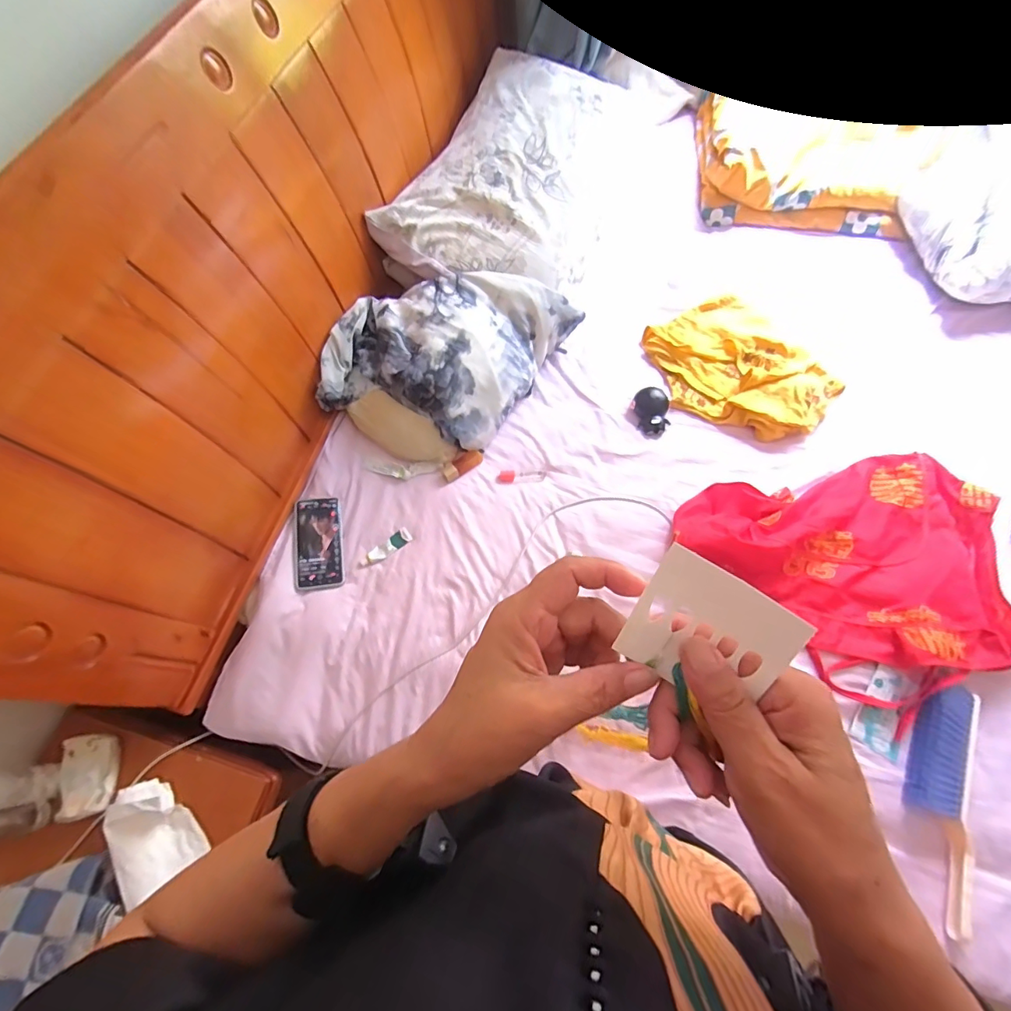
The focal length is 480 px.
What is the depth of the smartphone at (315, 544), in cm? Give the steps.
Edges: (316, 498), (319, 590)
Physical size parallel to the image plane ≈ 15.9 cm
Apparent size = sqrt((319 - 316)^2 + (590 - 498)^2) = 92 px
Depth = focal length * physical size / apparent size = 480 * 15.9 / 92 = 83.0 cm
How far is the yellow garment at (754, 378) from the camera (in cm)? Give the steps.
Edges: (667, 322), (809, 433)
Physical size parallel to the image plane ≈ 35.1 cm
Apparent size = sqrt((809 - 667)^2 + (433 - 322)^2) = 180 px
Depth = focal length * physical size / apparent size = 480 * 35.1 / 180 = 93.6 cm
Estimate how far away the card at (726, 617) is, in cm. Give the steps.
Edges: (641, 595), (782, 674)
Physical size parallel to the image plane ≈ 7.3 cm
Apparent size = sqrt((782 - 641)^2 + (674 - 595)^2) = 162 px
Depth = focal length * physical size / apparent size = 480 * 7.3 / 162 = 21.6 cm
